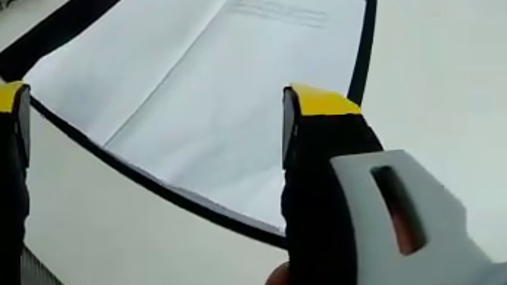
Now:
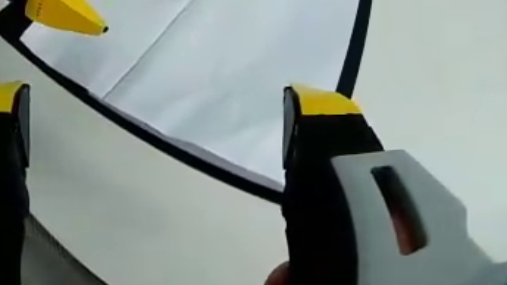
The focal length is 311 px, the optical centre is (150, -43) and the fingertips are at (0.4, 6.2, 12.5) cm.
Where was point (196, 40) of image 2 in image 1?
[195, 87]
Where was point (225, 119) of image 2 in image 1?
[224, 168]
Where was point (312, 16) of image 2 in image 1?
[312, 59]
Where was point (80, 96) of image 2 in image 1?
[80, 141]
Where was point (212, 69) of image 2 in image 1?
[211, 116]
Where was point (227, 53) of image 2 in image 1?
[226, 101]
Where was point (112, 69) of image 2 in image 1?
[112, 117]
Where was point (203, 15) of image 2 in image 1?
[203, 61]
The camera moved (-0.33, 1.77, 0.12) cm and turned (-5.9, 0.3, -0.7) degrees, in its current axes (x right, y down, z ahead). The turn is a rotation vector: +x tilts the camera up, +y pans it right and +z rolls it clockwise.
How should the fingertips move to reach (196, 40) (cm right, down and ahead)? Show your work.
Match in image 1: (195, 87)
Lens distortion: too large to triangulate
Estimated depth ≈ 30.5 cm
Right of the camera ≈ 4.6 cm
Down from the camera ≈ 8.4 cm
Offset = (right, down, depth) - fingertips = (4.6, 8.4, 30.5) - (0.4, 6.2, 12.5) = (4.2, 2.2, 18.0) cm
Is that point where the fingertips would close? no
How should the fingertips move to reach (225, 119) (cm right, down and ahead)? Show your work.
Match in image 1: (224, 168)
Lens distortion: too large to triangulate
Estimated depth ≈ 21.6 cm
Right of the camera ≈ 5.9 cm
Down from the camera ≈ 12.7 cm
Offset = (right, down, depth) - fingertips = (5.9, 12.7, 21.6) - (0.4, 6.2, 12.5) = (5.5, 6.5, 9.1) cm
Is that point where the fingertips would close? no
